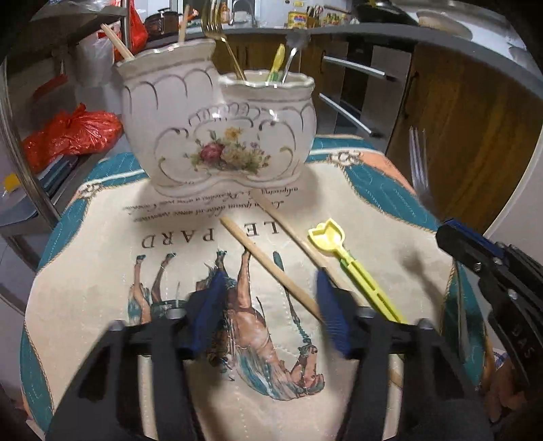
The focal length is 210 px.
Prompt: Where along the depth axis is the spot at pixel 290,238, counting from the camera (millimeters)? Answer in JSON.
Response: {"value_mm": 155}

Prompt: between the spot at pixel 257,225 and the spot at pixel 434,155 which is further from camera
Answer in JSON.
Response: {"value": "spot at pixel 434,155"}

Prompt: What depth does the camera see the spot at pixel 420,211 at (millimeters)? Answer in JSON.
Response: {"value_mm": 181}

